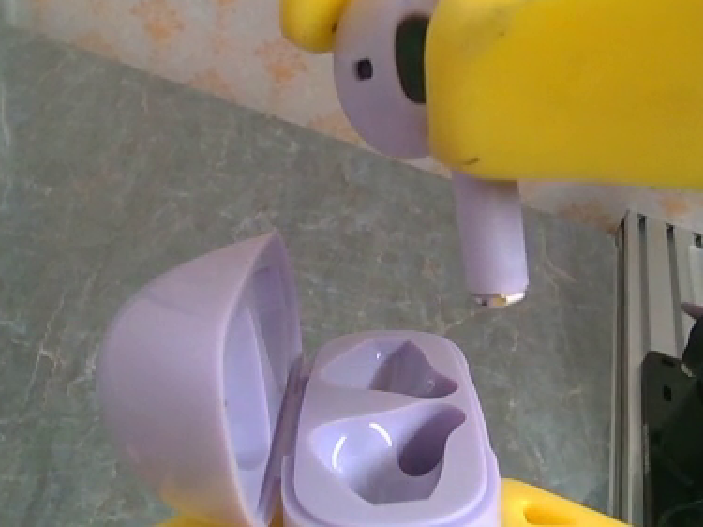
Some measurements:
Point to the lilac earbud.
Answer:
400,77
